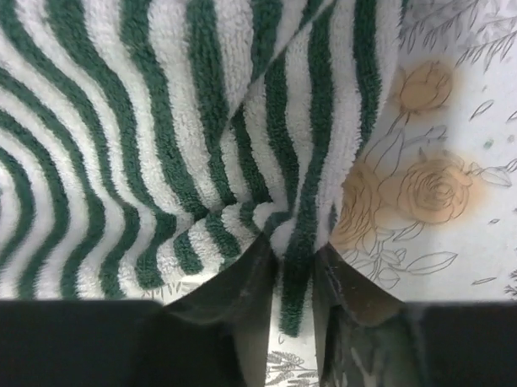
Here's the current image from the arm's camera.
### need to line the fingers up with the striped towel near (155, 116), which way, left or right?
Left.

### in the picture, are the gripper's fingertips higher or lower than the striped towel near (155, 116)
Lower.

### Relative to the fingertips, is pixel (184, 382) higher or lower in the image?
Lower.

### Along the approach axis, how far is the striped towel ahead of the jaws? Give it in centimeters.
3.0 centimeters.

